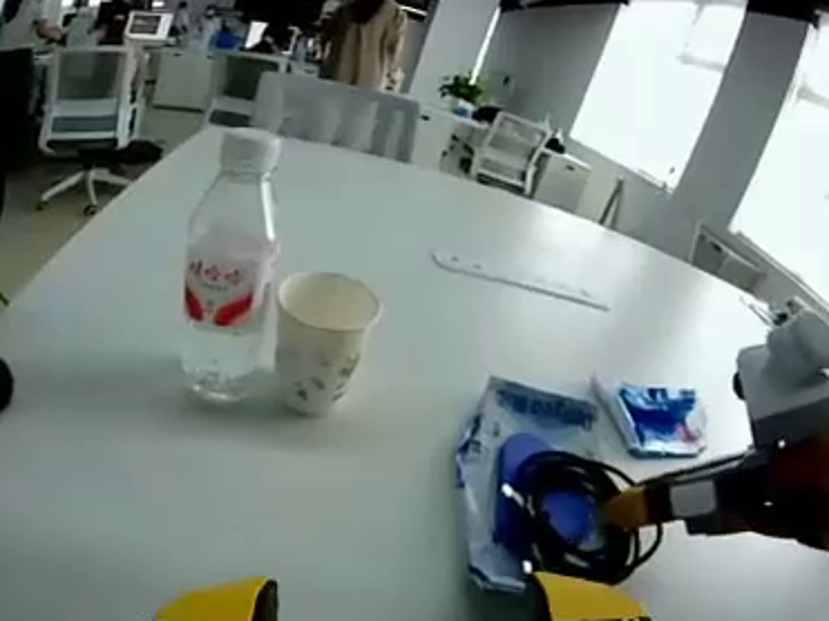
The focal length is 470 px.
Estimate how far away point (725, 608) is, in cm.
26.9
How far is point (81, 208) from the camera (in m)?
1.927
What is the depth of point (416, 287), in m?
0.523
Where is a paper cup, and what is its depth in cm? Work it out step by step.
Position in the image: (327, 311)
Edge pixels: (324, 412), (329, 274)
Span in the image = √((329 - 324)² + (412 - 274)²) = 138 px
True span ≈ 9.4 cm
Depth = focal length × true span / span in the image = 470 × 9.4 / 138 = 32.0 cm
